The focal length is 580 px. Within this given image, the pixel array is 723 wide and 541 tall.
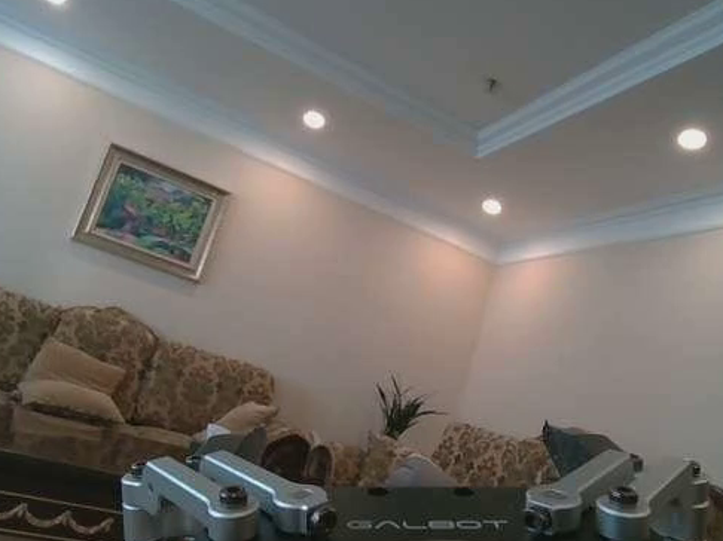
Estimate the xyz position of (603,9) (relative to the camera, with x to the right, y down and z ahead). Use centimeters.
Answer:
(98.1, -105.9, 237.5)

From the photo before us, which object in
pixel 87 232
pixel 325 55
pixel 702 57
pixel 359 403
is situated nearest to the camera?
pixel 702 57

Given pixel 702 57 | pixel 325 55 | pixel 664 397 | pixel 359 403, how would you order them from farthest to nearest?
pixel 359 403, pixel 325 55, pixel 664 397, pixel 702 57

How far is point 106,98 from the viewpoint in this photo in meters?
3.782

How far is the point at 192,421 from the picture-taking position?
338.9cm

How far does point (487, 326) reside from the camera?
15.376ft

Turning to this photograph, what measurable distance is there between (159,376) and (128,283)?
26.72 inches

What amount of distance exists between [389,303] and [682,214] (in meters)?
2.072

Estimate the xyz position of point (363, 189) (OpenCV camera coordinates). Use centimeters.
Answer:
(1.9, -60.9, 445.1)

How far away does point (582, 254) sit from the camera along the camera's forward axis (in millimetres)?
3996

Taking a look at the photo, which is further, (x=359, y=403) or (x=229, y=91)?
(x=359, y=403)

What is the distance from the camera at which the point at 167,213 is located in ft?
12.619

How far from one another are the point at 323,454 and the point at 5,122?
271.0cm

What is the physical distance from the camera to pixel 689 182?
3171 millimetres

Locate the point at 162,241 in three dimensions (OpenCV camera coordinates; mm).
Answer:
(-1284, -184, 3815)

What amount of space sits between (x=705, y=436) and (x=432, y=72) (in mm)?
2282

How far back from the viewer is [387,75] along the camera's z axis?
3288 millimetres

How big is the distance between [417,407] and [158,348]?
176.6 centimetres

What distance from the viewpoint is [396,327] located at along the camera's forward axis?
4433 millimetres

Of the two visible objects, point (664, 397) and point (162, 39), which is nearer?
point (664, 397)

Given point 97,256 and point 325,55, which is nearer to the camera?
point 325,55

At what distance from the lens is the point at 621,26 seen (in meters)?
2.434

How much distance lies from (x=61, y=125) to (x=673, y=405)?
386.0 centimetres
